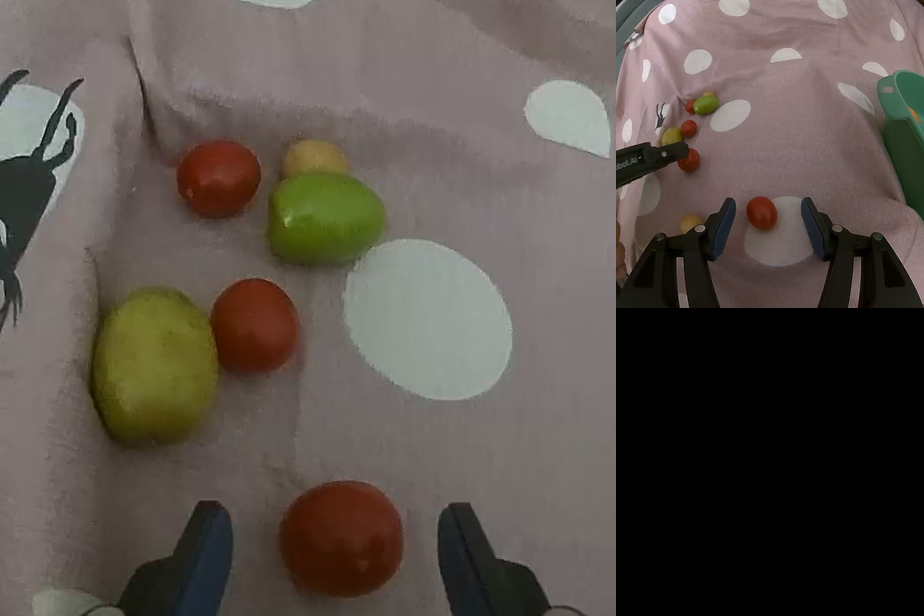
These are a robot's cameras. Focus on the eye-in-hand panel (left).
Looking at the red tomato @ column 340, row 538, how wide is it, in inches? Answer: 1.2
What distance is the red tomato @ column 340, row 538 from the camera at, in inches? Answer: 4.9
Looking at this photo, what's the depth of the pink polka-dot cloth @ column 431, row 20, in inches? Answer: 9.1
